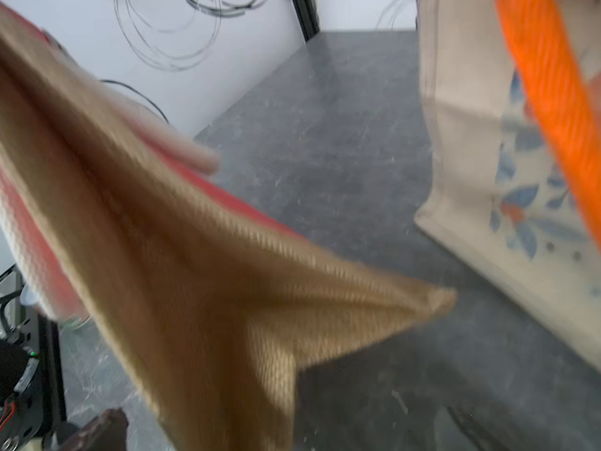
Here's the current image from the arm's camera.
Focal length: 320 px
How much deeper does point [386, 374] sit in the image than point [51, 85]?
15.7 centimetres.

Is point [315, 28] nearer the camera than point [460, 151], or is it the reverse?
Point [460, 151].

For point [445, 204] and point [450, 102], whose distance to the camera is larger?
Point [445, 204].

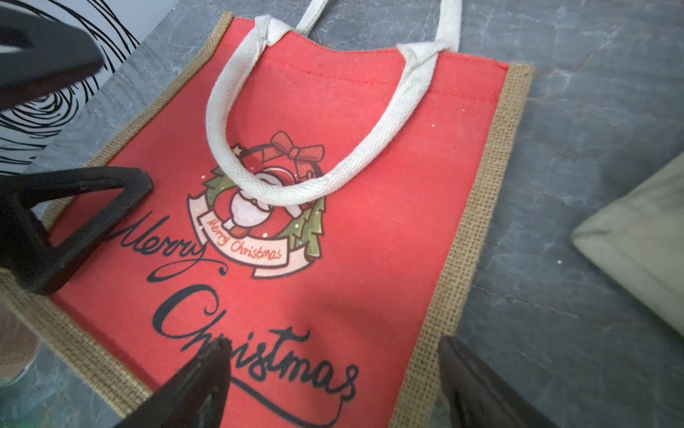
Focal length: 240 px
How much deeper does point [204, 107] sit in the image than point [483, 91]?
6.7 centimetres.

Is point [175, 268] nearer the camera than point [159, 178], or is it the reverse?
Point [175, 268].

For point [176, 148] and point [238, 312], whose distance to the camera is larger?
Point [176, 148].

